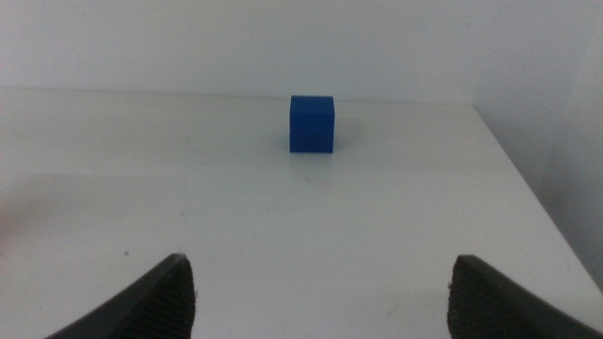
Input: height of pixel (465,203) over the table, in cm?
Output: approx. 0.0 centimeters
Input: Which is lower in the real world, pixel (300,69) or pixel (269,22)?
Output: pixel (300,69)
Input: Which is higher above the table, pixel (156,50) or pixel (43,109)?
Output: pixel (156,50)
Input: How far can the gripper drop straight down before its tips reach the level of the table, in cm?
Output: approx. 15.0 centimeters
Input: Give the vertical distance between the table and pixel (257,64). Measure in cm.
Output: approx. 4.9 centimeters
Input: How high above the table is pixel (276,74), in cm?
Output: approx. 3.6 centimeters
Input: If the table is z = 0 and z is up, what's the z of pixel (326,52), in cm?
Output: approx. 7.0 centimeters
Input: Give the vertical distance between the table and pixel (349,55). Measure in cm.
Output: approx. 6.8 centimeters
